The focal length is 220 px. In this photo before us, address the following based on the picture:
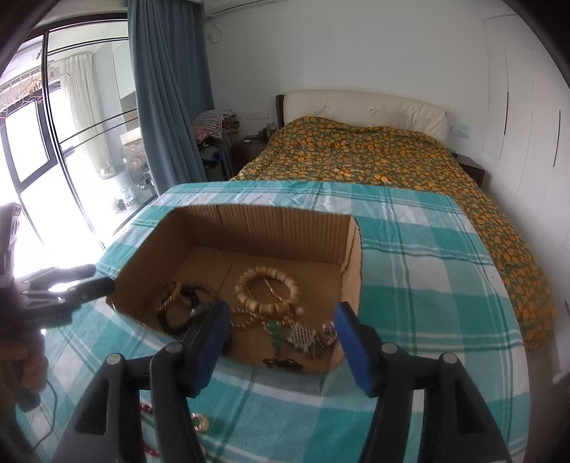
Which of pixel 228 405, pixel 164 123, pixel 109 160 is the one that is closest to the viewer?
pixel 228 405

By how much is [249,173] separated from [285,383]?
1.34 m

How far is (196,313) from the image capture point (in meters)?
0.24

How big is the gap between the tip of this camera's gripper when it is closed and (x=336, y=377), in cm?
13.8

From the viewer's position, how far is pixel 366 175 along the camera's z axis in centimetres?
122.0

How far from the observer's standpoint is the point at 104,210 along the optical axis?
2158mm

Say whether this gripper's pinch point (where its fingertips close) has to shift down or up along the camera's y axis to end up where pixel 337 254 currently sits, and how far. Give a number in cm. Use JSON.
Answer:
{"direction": "up", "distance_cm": 2.5}

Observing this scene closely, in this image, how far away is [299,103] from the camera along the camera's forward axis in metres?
1.76

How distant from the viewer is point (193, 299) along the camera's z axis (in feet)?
0.91

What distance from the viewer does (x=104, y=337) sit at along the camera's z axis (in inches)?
9.65

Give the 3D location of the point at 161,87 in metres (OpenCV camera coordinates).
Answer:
(-0.915, -1.218, 1.157)

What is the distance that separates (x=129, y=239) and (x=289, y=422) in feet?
1.68

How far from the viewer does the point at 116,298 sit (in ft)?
0.74

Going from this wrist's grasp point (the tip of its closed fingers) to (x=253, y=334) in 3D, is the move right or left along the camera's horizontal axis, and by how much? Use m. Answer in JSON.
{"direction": "left", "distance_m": 0.034}

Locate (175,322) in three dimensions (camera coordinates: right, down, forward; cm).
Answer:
(-14.3, 10.4, 26.1)

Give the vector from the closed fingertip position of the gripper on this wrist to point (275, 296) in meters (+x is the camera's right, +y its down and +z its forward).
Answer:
(-0.008, 0.028, 0.152)

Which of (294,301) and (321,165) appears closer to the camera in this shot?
(294,301)

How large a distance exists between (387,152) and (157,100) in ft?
6.02

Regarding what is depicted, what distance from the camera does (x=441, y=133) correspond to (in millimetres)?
1484

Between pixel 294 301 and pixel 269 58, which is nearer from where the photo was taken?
pixel 294 301

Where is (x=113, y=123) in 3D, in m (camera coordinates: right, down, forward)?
(-1.941, -1.421, 1.671)

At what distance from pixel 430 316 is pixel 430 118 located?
2.15 metres

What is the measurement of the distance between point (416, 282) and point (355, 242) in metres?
0.13

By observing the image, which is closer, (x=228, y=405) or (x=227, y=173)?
(x=228, y=405)

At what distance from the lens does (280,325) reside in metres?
0.25

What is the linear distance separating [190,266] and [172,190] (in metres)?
0.42

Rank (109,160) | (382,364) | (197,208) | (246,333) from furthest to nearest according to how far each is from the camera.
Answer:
1. (109,160)
2. (197,208)
3. (246,333)
4. (382,364)
